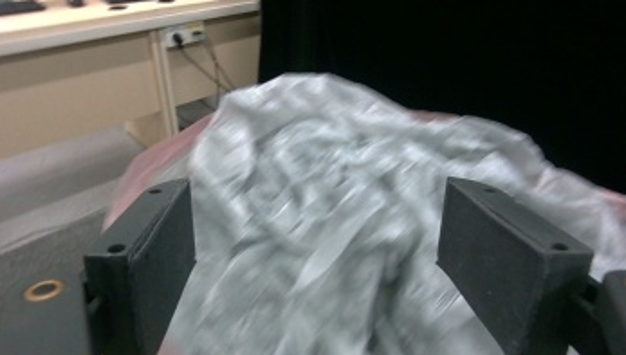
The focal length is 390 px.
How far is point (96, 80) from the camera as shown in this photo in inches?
55.33

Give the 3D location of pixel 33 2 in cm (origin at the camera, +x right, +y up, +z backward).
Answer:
(-104.2, 65.4, -137.8)

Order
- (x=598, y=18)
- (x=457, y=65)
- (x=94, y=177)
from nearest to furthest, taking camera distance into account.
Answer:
1. (x=598, y=18)
2. (x=457, y=65)
3. (x=94, y=177)

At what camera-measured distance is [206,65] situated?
169.3 cm

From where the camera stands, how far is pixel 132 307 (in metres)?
0.072

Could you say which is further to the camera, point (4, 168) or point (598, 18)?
point (4, 168)

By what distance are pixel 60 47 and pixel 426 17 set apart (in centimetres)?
119.8

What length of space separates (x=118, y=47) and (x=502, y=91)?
51.28 inches

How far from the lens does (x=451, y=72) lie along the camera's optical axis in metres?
1.182

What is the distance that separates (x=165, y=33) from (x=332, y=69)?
26.40 inches

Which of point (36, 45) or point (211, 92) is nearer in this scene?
point (36, 45)

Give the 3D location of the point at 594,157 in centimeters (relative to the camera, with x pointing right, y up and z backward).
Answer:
(69.1, 4.9, -100.5)

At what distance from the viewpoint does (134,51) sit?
1458 mm

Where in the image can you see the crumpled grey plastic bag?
[336, 229]

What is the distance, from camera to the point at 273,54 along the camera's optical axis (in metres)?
1.521

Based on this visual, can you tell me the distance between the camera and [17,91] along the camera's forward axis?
1234 millimetres

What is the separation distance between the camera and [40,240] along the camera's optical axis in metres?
1.423

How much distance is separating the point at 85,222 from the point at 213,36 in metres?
0.936
